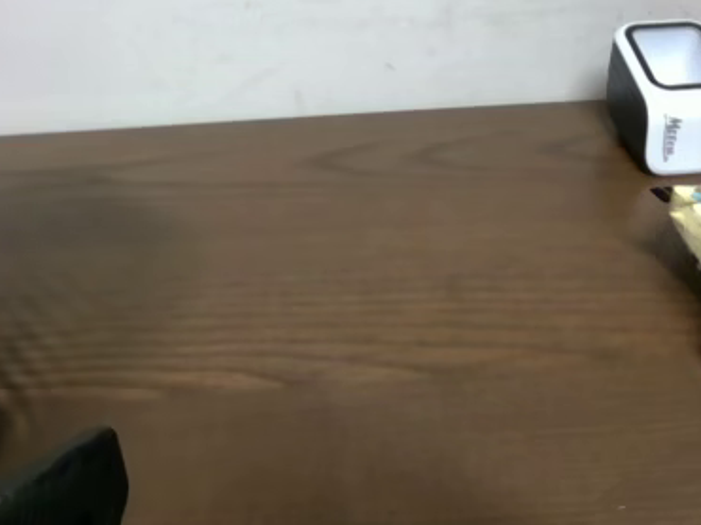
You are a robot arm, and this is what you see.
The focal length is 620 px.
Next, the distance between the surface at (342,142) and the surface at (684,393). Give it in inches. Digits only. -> 14
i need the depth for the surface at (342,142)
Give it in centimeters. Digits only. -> 55
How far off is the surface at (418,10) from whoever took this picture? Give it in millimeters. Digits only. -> 544
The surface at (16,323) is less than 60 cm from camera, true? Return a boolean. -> true
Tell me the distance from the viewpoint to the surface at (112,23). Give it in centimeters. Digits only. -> 56
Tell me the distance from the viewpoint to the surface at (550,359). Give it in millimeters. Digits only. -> 317
